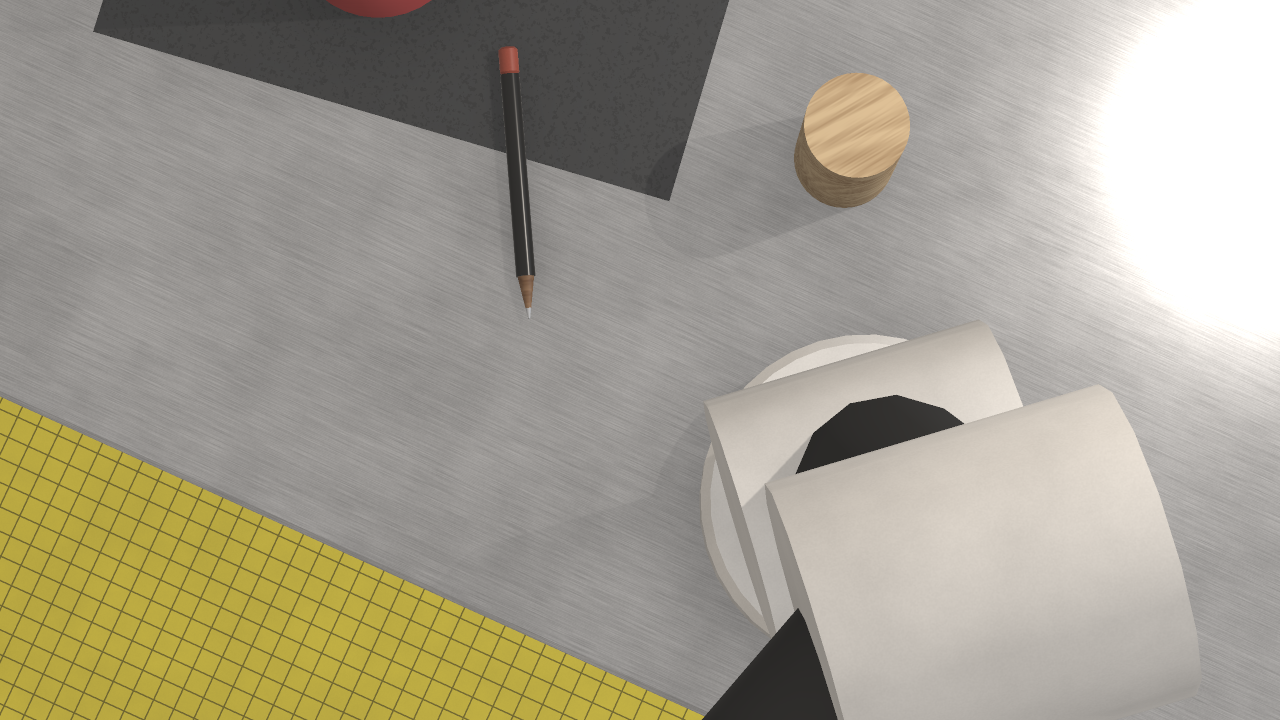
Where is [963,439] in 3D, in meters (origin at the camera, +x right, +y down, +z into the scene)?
(0.104, 0.026, 1.181)

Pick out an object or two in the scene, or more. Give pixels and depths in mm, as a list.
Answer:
- cylinder [851, 139]: 1491 mm

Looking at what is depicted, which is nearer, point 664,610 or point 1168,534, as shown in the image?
point 1168,534

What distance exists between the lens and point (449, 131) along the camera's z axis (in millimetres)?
1581

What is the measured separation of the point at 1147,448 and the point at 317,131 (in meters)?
0.381

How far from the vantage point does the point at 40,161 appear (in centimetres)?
157.9

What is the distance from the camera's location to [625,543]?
1.564 meters

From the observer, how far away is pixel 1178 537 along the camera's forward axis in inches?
61.63

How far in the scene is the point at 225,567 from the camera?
2264 millimetres

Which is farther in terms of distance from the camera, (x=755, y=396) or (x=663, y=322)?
(x=663, y=322)

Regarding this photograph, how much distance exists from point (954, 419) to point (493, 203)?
29.1 centimetres

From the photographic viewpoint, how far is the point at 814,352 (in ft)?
5.043

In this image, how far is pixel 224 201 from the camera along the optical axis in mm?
1577

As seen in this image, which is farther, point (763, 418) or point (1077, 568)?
point (763, 418)

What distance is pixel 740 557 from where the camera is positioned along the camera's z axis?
152.9cm

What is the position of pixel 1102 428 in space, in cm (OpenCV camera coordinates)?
(14.7, 2.2, 116.9)

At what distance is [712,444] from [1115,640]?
360 millimetres

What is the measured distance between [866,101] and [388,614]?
33.40 inches
